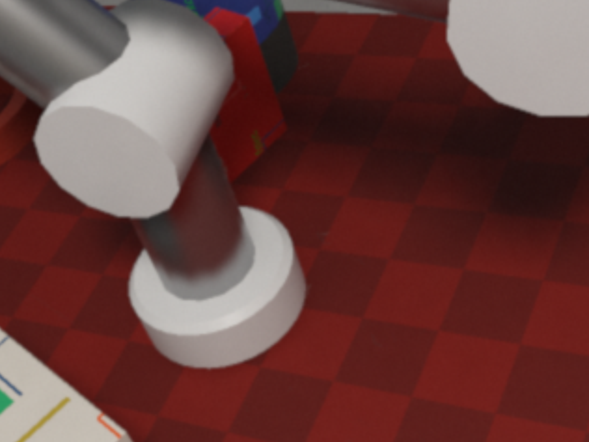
Q1. Give me the depth of the surface at column 487, row 245. In m, please. Reply in plain English.
A1. That's 0.596 m.

Q2. Which one is deeper in the image, the surface at column 32, row 179 or the surface at column 543, row 181? Reply in plain English.
A2. The surface at column 32, row 179 sits farther back.

Q3. How far does the camera sit from the surface at column 258, row 189, in m? Reply in plain English.
A3. Close to 0.671 m.

Q4. How much distance separates the camera from the surface at column 287, row 196, in m? Reply in plain English.
A4. I'd estimate 0.660 m.

